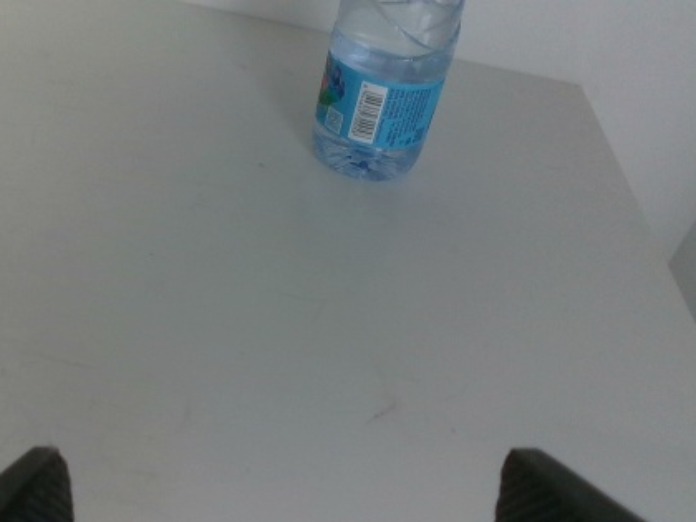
left/right + up/down from the gripper axis to the bottle located at 393,40
Use a full sentence. To point right at the bottle located at 393,40, I need to shift 2.6 inches to the right and 2.4 inches up.
What is the forward (approach-axis) distance from the jaw tips to the bottle located at 393,40? Use a full sentence. The fingertips would draw even with the bottle located at 393,40 after a forward move of 11.7 inches.
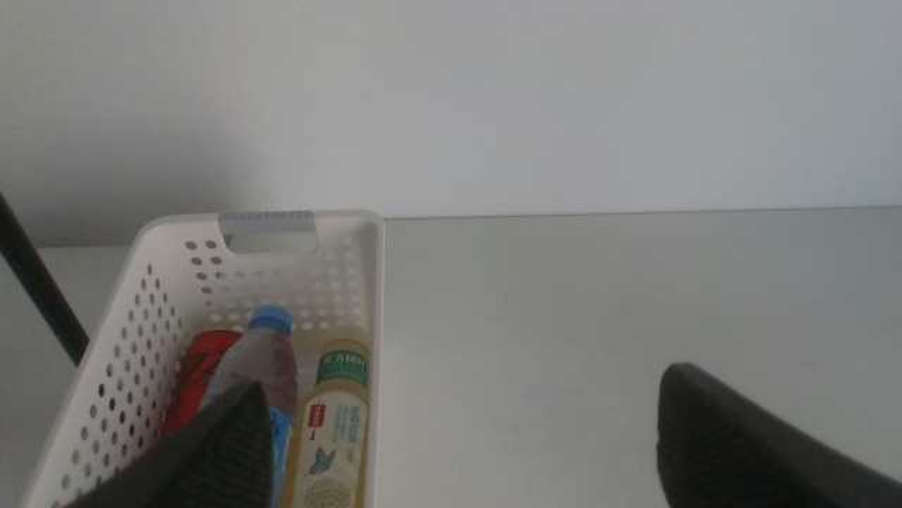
What is the forward (approach-axis) distance from the jaw tips to the bottle located at 258,360? Use a full sentence. The fingertips would draw even with the bottle located at 258,360 after a forward move of 11.5 inches.
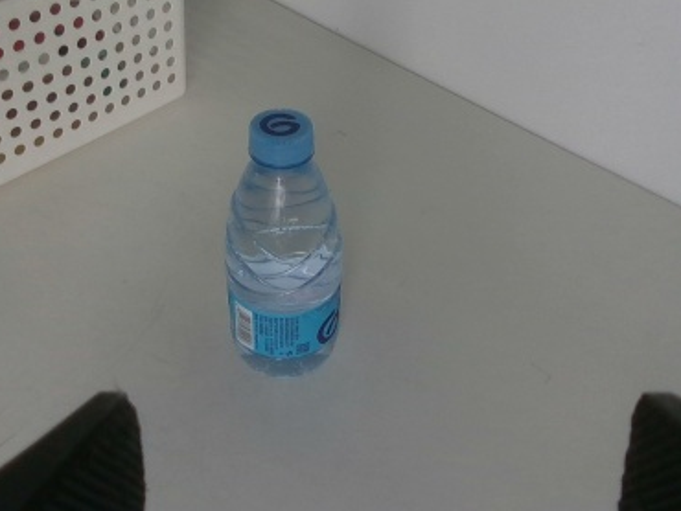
What is the forward (approach-axis) distance from the jaw tips to the bottle? Use a full sentence. The fingertips would draw even with the bottle after a forward move of 11.3 inches.
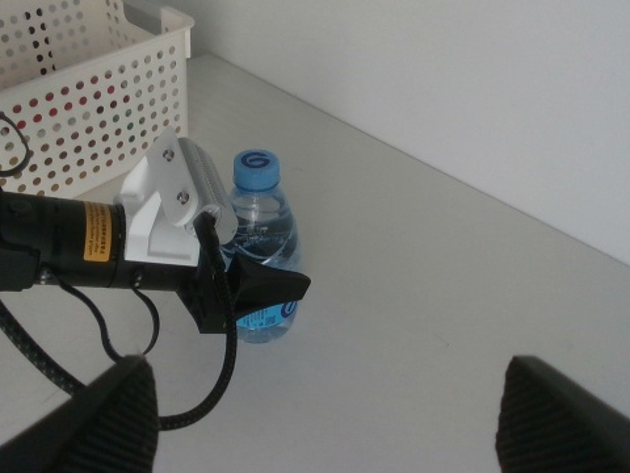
What is the forward (approach-axis) distance from the jaw tips to the bottle? Use a full sentence. The fingertips would draw even with the bottle after a forward move of 11.4 inches.
